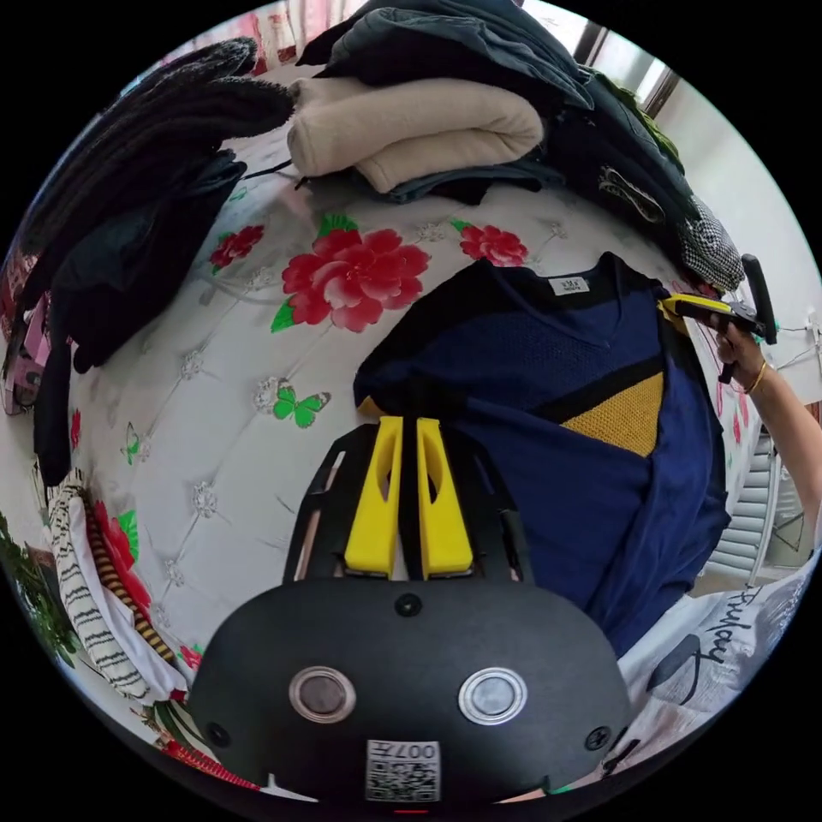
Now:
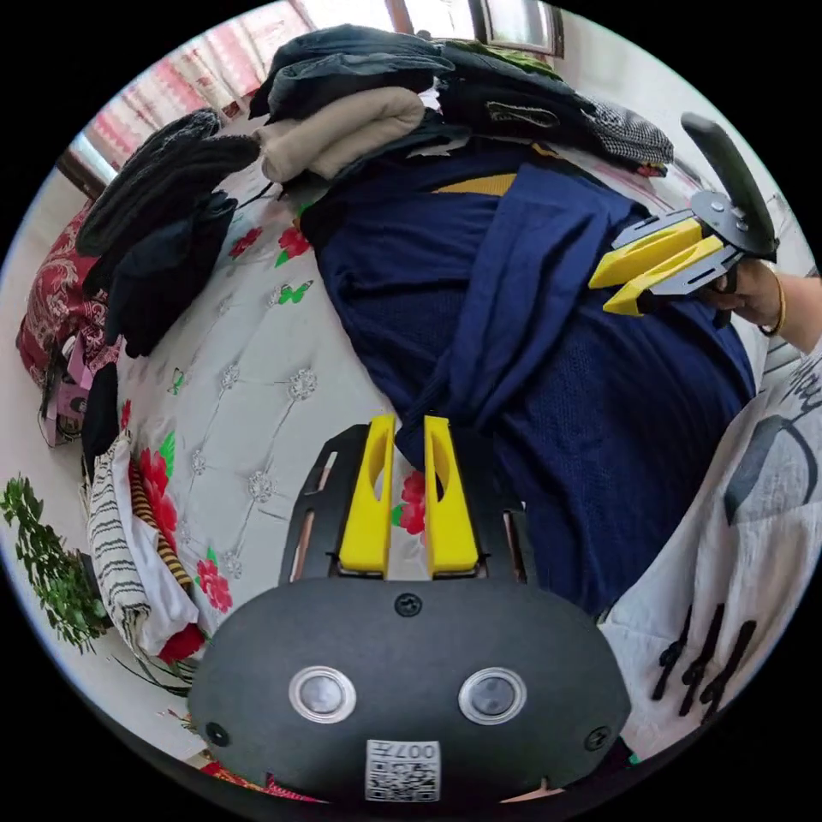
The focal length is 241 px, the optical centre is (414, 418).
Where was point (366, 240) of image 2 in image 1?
[424, 358]
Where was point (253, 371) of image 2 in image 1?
[239, 509]
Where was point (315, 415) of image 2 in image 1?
hidden
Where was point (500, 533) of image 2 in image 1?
on the gripper
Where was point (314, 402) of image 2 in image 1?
hidden
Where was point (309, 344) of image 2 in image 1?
hidden
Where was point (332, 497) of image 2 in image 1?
on the gripper
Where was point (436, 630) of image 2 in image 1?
on the gripper
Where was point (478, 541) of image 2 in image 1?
on the gripper
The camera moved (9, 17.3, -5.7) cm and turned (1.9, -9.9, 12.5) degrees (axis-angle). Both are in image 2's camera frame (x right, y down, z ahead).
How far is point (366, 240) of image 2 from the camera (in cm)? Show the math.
Match in image 1: (424, 358)
Lens distortion: too large to triangulate
Depth ≈ 24.9 cm
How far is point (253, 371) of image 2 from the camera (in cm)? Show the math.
Match in image 1: (239, 509)
Lens distortion: too large to triangulate
Depth ≈ 24.9 cm
